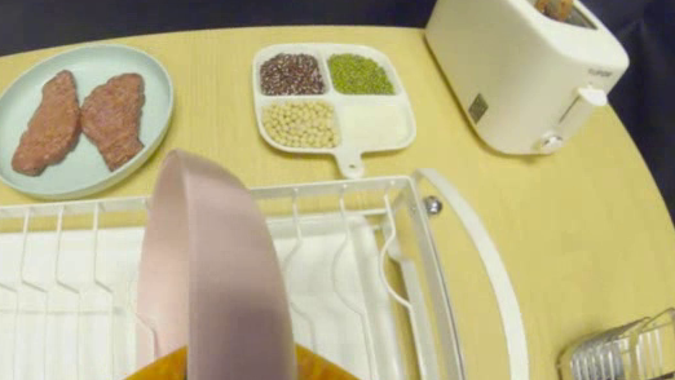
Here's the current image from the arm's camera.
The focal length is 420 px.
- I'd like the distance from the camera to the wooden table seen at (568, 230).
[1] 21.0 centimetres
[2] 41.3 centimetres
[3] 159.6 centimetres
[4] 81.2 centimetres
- 2
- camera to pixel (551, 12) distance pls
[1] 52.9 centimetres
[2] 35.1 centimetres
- 2
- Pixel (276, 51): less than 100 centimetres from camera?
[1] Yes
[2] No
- 1
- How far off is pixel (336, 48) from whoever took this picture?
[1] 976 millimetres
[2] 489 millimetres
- 2
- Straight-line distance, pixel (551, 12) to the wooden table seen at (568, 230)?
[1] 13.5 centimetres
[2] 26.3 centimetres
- 2
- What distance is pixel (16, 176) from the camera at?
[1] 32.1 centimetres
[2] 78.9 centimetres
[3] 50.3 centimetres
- 1
